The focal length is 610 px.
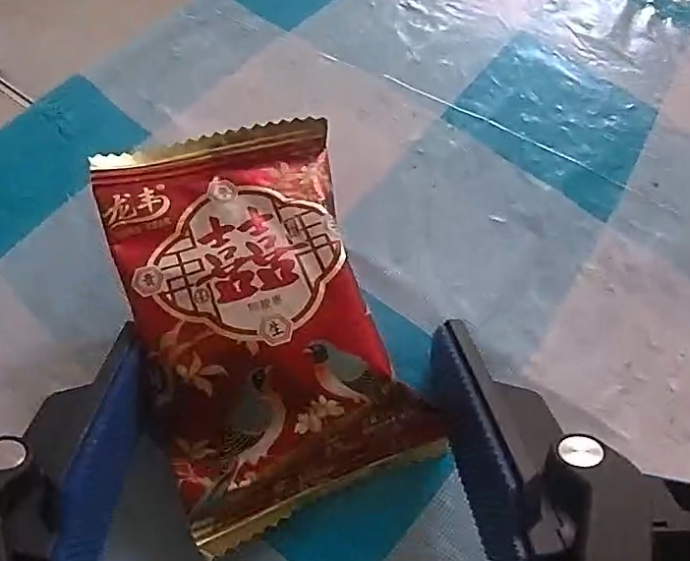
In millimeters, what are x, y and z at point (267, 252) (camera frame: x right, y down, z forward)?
(-14, -5, 112)

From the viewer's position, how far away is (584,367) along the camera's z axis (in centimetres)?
13.1

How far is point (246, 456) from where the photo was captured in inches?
4.10

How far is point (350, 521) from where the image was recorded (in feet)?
0.373

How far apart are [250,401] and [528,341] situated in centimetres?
6.5

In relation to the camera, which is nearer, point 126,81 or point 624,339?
point 624,339

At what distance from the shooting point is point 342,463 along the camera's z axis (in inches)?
4.23

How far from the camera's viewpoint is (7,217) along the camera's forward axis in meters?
0.138

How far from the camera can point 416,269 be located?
0.461 feet

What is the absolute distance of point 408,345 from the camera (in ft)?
0.432

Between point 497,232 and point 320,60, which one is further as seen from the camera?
point 320,60

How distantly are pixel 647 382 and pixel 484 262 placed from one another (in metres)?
0.050

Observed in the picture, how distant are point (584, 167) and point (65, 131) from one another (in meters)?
0.146

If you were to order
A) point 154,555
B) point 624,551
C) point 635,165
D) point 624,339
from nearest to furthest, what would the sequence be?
point 624,551
point 154,555
point 624,339
point 635,165

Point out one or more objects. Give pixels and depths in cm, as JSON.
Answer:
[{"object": "blue-checked table", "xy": [591, 120], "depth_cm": 16.7}, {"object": "red snack packet", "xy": [250, 307], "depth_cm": 10.8}]

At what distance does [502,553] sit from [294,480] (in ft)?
0.138

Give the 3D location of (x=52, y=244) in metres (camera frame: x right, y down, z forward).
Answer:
(-0.071, -0.007, 0.136)

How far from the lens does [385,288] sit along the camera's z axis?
13.8 cm
